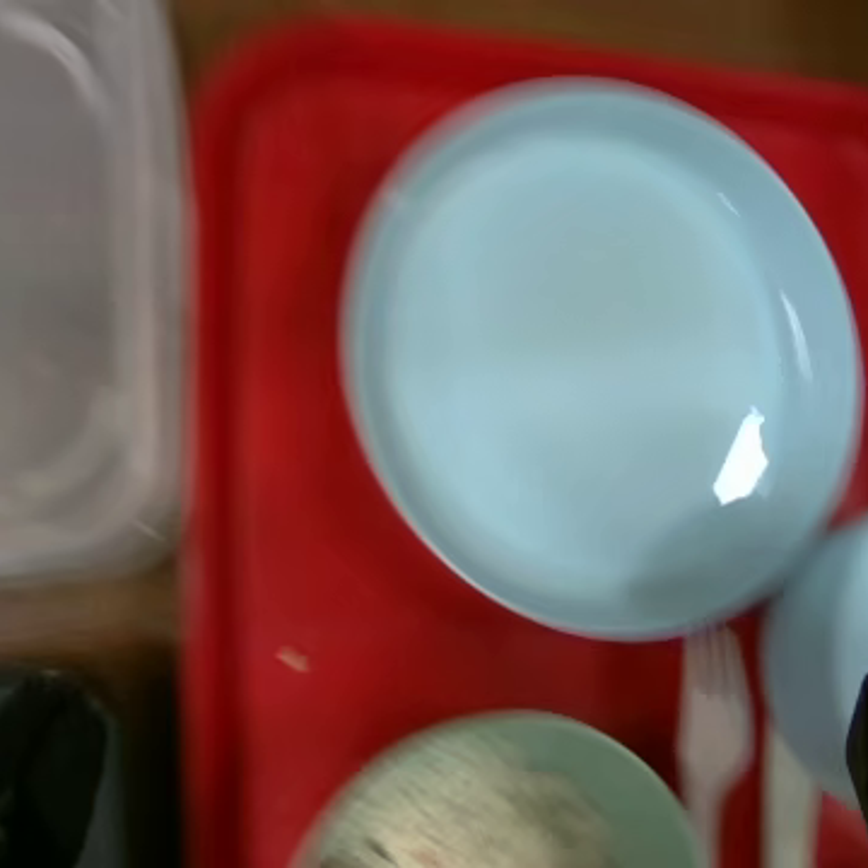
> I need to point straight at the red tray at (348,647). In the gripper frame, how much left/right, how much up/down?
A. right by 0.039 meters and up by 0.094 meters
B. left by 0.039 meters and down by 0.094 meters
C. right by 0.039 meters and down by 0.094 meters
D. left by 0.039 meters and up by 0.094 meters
B. left by 0.039 meters and down by 0.094 meters
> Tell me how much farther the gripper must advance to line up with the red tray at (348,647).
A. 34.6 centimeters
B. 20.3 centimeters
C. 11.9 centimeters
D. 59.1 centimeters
C. 11.9 centimeters
